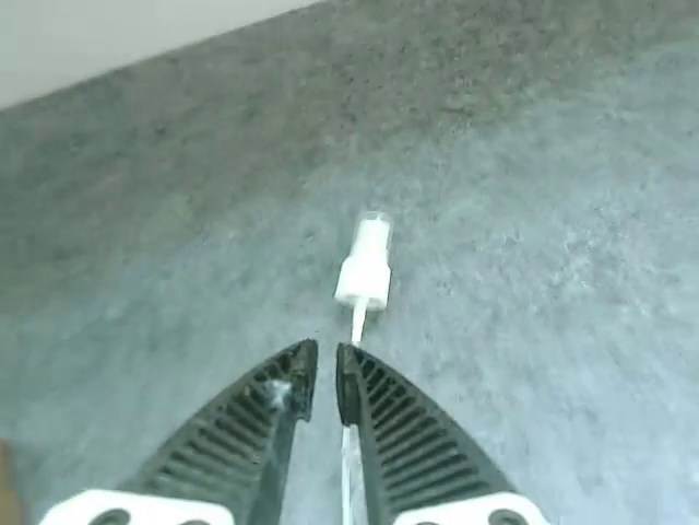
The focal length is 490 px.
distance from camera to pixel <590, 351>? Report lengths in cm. Depth: 22.1 centimeters.
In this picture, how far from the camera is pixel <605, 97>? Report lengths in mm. Somewhere near 257 millimeters.
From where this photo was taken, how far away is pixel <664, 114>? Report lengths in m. That's 0.253 meters.
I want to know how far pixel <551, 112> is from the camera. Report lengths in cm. Close to 25.6 centimeters.
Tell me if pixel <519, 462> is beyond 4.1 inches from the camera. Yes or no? Yes.
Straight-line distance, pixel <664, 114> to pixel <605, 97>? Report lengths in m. Around 0.030 meters, point to point.
